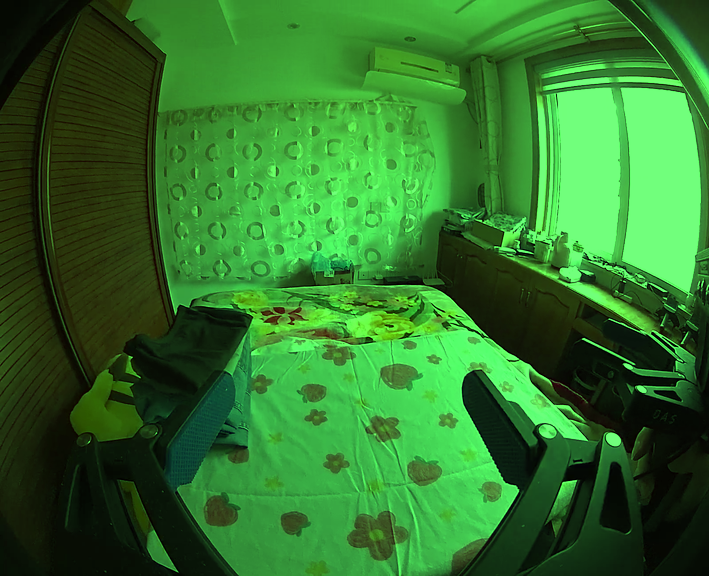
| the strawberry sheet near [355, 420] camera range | 0.39 meters |
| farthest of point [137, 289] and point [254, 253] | Point [254, 253] |
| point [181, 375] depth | 0.27 meters |
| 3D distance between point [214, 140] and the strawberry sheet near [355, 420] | 2.11 meters |
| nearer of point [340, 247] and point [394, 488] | Point [394, 488] |
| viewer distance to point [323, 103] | 1.69 meters |
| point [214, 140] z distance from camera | 1.63 meters |
